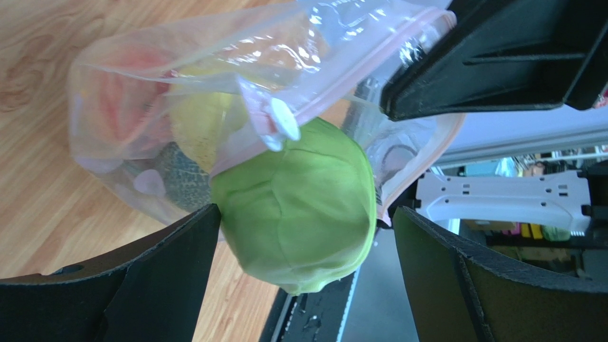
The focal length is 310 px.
distance left right from fingers to the cabbage near <297, 214> (mm)? Reply in plain English.
Estimate: 4 mm to the left.

How far back from the lens is the cabbage near <297, 214> (mm)? Reply in plain English.
The depth is 137 mm.

